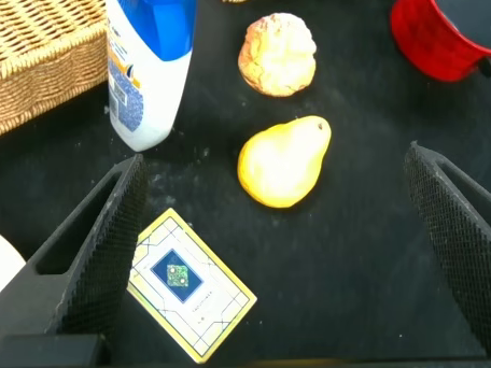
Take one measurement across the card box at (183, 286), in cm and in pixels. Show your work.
True span ≈ 5.9 cm
Edge pixels: (153, 315), (215, 257)
Span in pixels = √((215 - 153)² + (315 - 257)²) = 85 px
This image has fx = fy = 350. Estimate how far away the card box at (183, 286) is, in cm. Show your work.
Distance = focal length · true span / span in pixels = 350 · 5.9 / 85 = 24.3 cm
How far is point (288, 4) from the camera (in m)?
0.408
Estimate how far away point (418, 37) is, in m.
0.423
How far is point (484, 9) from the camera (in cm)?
45.6
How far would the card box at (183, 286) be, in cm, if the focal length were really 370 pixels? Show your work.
Distance = focal length · true span / span in pixels = 370 · 5.9 / 85 = 25.7 cm
